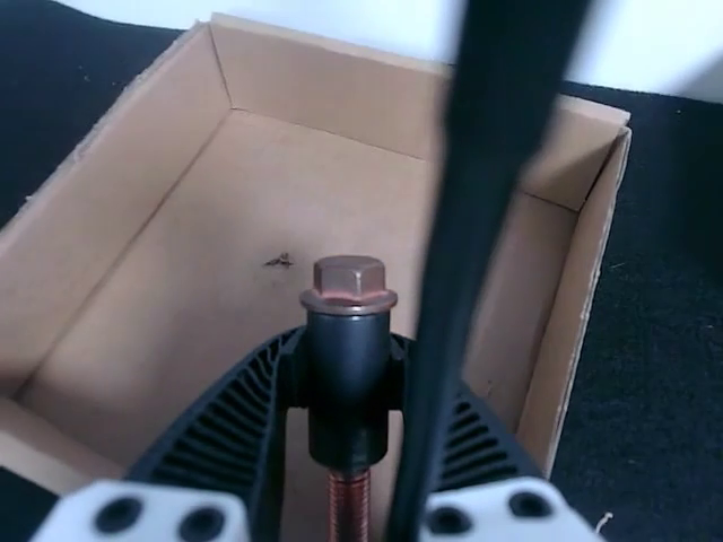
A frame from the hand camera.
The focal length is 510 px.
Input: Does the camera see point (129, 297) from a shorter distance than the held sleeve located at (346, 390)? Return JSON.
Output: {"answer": false}
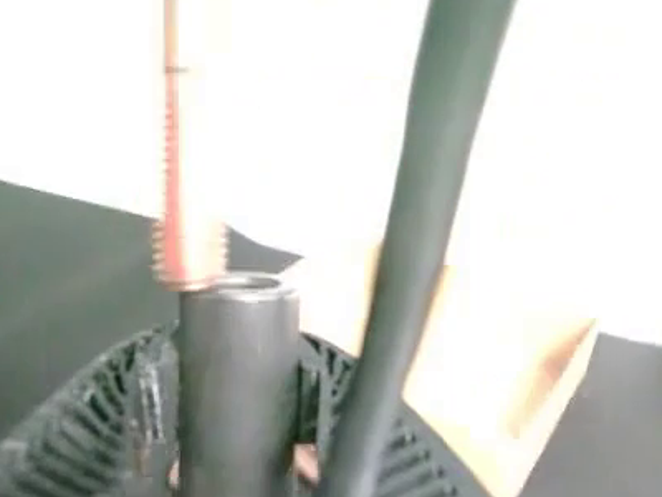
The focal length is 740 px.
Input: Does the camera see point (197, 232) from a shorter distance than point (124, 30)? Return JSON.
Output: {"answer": true}
